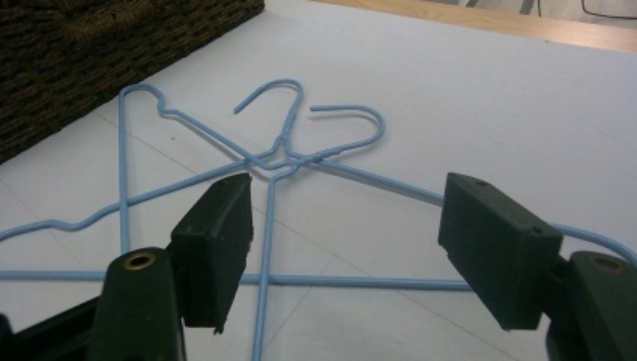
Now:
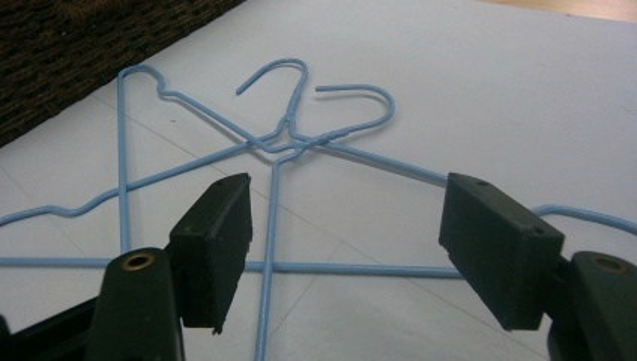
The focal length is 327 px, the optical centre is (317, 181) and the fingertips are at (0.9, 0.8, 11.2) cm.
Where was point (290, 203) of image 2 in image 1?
[286, 218]
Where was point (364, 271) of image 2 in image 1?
[356, 283]
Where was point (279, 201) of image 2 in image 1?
[275, 216]
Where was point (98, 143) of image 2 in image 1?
[99, 159]
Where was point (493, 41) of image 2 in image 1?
[478, 65]
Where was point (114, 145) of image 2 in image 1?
[115, 161]
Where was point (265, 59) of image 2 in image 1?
[262, 79]
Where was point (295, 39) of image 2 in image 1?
[290, 61]
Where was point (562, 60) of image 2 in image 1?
[542, 84]
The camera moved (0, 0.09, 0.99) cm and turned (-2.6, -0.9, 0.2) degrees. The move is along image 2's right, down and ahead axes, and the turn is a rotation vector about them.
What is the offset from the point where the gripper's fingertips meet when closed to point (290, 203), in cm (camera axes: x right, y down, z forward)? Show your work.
Same point in image 1: (286, 218)
Lens distortion: small
Corrected for the turn = (286, 218) rotated by (2.6, 0.9, -0.2) degrees = (291, 203)
Disparity in x = 291 - 290 = 1 px, too small to triangulate
Depth by eye ~ 20.1 cm
Right of the camera = (x - centre x) * depth / focal length = (290 - 317) * 20.1 / 327 = -1.7 cm
Down from the camera = (y - centre y) * depth / focal length = (203 - 181) * 20.1 / 327 = 1.4 cm
From the fingertips = (right, down, depth) - fingertips = (-1.7, 1.4, 20.1) - (0.9, 0.8, 11.2) = (-2.6, 0.6, 8.9) cm
Between the fingers? no
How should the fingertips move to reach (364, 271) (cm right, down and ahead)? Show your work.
Same point in image 1: (356, 283)
Lens distortion: small
Corrected for the turn = (356, 283) rotated by (2.6, 0.9, -0.2) degrees = (361, 267)
Disparity in y = 267 - 271 = -4 px, too small to triangulate
Depth by eye ~ 16.7 cm
Right of the camera = (x - centre x) * depth / focal length = (364 - 317) * 16.7 / 327 = 2.4 cm
Down from the camera = (y - centre y) * depth / focal length = (271 - 181) * 16.7 / 327 = 4.6 cm
From the fingertips = (right, down, depth) - fingertips = (2.4, 4.6, 16.7) - (0.9, 0.8, 11.2) = (1.5, 3.8, 5.5) cm
Between the fingers? no
